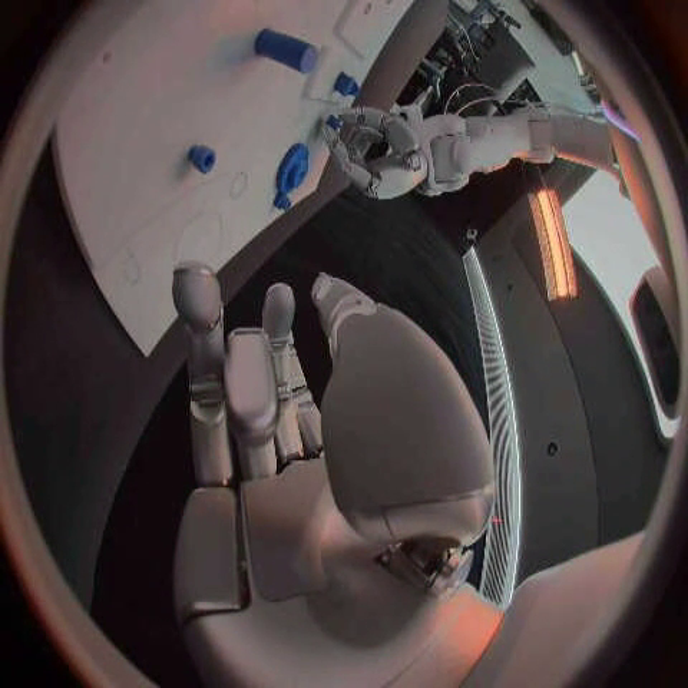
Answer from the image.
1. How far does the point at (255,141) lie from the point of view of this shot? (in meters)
about 0.129 meters
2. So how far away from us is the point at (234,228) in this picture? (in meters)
about 0.190 meters
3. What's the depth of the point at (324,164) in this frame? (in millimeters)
about 322 millimeters
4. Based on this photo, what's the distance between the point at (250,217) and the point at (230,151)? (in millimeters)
about 98 millimeters
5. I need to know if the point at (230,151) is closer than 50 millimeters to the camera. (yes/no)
no
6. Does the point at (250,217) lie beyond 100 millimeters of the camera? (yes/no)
yes
